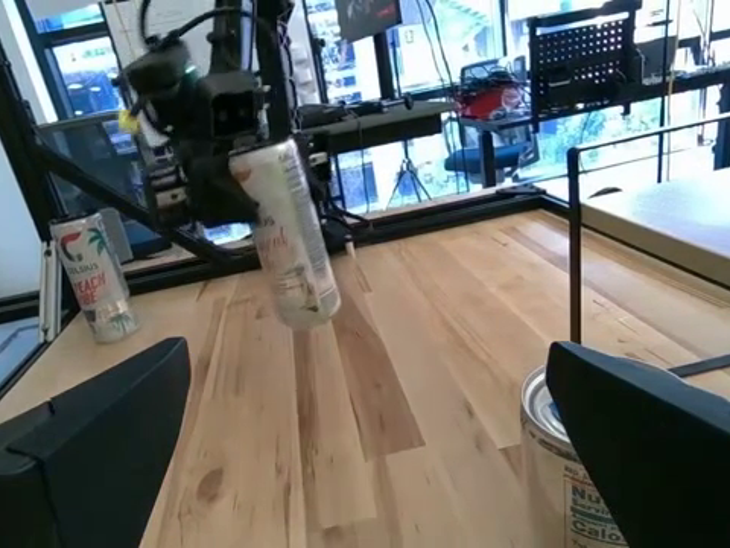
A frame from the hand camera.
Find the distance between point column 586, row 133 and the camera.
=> 291.7 centimetres
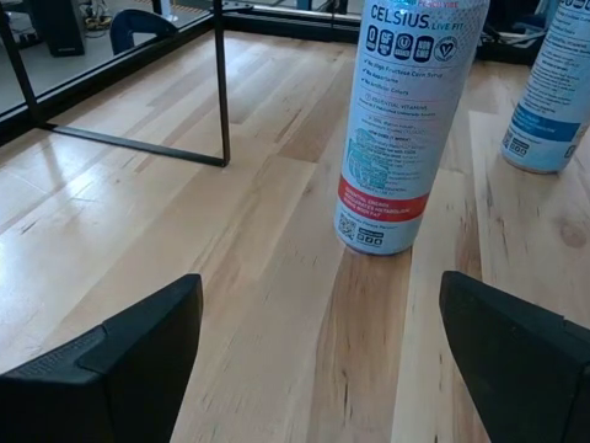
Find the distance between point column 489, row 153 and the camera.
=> 37.9 centimetres
